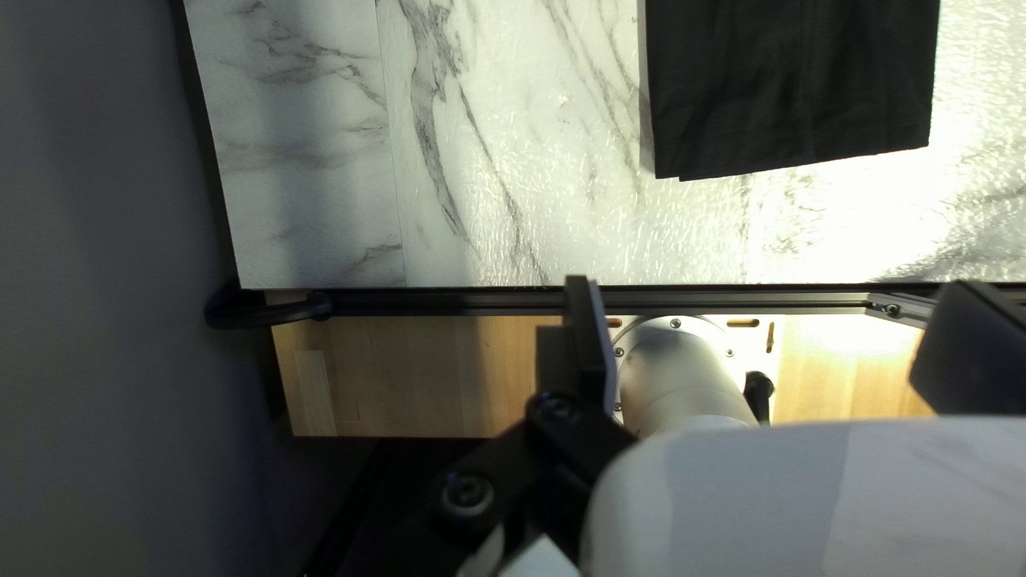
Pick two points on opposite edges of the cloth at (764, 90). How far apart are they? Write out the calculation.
Real span ≈ 20.2 cm
Opposite edges: (649, 90), (932, 90)
Span in pixels = 932 − 649 = 283 px
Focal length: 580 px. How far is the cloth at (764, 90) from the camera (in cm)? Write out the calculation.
Distance = focal length × real span / span in pixels = 580 × 20.2 / 283 = 41.4 cm
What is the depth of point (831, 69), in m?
0.423
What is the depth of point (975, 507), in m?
0.066
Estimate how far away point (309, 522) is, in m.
0.704
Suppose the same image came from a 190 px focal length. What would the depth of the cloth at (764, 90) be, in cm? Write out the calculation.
Distance = focal length × real span / span in pixels = 190 × 20.2 / 283 = 13.6 cm
